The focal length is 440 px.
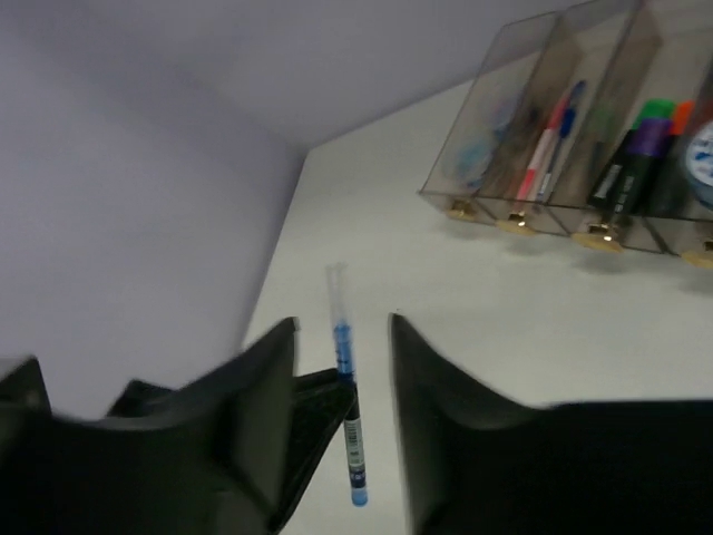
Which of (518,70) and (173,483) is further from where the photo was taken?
(518,70)

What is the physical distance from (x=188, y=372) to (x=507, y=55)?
65.9 cm

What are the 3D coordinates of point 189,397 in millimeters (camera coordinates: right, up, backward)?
(-32, -24, -82)

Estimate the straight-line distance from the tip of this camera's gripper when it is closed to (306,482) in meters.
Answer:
0.116

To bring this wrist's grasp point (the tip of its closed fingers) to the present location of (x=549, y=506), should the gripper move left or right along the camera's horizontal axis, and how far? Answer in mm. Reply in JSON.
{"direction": "right", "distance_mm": 20}

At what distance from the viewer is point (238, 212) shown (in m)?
0.813

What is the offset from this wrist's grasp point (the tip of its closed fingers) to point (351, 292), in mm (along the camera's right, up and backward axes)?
(-4, -11, -462)

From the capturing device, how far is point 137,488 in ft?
0.164

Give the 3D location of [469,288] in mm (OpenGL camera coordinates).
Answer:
(118, -19, -469)

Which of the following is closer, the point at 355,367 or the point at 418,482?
the point at 418,482

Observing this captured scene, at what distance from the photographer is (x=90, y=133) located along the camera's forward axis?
661 millimetres

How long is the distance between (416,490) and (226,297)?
0.743 metres

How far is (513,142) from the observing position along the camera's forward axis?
1.505ft

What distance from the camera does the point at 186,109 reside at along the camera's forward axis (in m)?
0.762

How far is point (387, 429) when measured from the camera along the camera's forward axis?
47.0cm

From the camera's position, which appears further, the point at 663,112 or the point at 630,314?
the point at 663,112

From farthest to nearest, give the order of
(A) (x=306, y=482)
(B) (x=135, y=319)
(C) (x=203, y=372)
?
(C) (x=203, y=372)
(B) (x=135, y=319)
(A) (x=306, y=482)

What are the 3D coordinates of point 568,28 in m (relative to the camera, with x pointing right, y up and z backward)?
(0.221, 0.254, -0.457)

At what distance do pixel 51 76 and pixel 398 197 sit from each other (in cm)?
53.5

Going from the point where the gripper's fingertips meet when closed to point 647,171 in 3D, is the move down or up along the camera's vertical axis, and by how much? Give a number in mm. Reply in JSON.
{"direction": "up", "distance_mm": 101}

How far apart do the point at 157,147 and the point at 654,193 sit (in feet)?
2.288

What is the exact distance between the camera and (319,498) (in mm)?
500

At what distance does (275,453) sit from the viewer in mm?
109

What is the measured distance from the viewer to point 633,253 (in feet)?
1.190

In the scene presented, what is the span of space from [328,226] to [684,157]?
0.508 m

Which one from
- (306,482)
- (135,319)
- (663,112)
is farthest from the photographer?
(135,319)

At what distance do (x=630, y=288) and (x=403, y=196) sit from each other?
32.6cm
